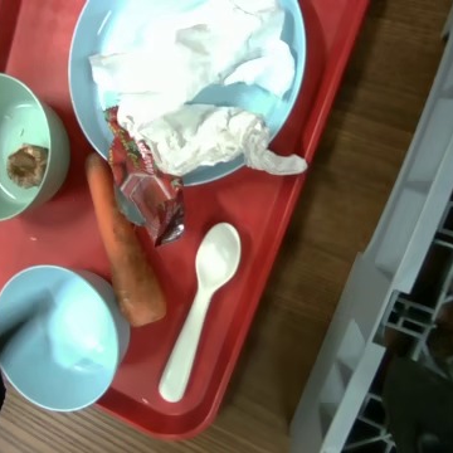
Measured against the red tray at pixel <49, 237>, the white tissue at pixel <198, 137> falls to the right in the image.
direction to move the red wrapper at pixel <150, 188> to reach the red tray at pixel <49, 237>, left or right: left
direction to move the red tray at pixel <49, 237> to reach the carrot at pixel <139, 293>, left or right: right
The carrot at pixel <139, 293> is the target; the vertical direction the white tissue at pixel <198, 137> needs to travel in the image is down.
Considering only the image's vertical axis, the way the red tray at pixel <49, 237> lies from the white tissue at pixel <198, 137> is down.
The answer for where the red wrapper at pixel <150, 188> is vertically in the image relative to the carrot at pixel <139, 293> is up.
